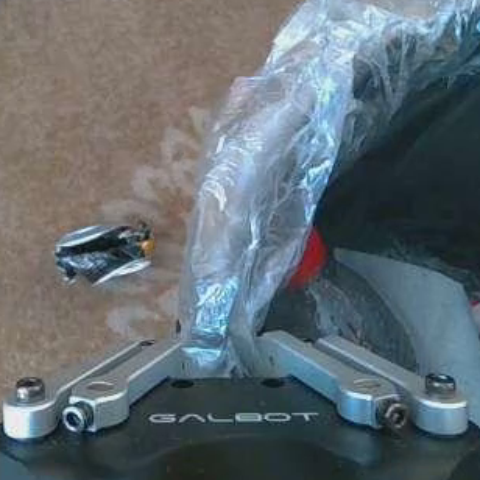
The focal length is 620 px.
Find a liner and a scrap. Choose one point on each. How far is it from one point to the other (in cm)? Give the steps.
Liner: at (335, 83), depth ≈ 16.6 cm
Scrap: at (103, 251), depth ≈ 47.6 cm
Gap in the image plane ≈ 12.9 cm
Depth gap = 47.6 - 16.6 = 31.0 cm
Straight-line distance = sqrt(gap in the image plane^2 + depth gap^2) = sqrt(12.9^2 + 31.0^2) = 33.6 cm
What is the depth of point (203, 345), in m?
0.163
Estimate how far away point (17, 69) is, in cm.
60.3
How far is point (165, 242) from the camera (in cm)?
54.6
